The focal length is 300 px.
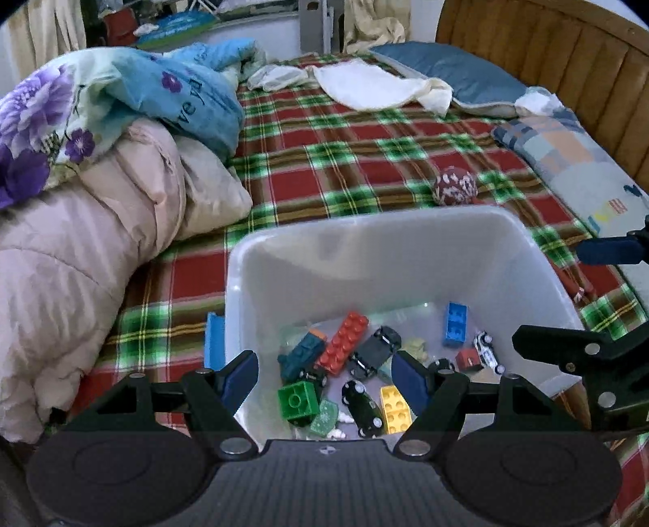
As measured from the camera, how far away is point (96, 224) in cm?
28.8

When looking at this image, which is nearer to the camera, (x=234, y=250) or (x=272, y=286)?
(x=234, y=250)

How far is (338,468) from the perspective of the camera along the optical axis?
0.05 metres

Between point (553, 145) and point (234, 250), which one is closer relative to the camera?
point (234, 250)

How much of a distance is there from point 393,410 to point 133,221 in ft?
1.25

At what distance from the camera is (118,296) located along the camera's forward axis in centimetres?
34.1

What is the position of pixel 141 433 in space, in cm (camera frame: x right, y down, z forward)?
(-4.4, 3.6, 5.7)

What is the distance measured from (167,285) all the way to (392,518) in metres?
0.42

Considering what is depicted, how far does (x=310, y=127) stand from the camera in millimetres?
640

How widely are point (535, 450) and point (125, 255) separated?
42.9cm

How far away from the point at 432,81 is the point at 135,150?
80.1cm

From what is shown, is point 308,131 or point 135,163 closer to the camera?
point 135,163

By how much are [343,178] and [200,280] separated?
11.91 inches

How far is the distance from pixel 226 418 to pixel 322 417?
0.22m

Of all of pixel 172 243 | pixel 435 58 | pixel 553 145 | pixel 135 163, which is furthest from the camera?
pixel 435 58

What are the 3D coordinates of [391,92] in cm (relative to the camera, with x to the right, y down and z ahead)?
(19.7, -57.1, 73.5)

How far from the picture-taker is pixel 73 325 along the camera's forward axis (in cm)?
27.2

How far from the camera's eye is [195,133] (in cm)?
38.1

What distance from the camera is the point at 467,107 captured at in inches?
26.16

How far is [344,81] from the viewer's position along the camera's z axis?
0.79 meters

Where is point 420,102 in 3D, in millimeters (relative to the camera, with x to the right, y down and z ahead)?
(274, -528, 711)

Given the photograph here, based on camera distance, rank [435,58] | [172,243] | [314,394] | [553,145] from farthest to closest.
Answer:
1. [435,58]
2. [553,145]
3. [172,243]
4. [314,394]

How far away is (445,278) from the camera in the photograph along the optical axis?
32.6 cm
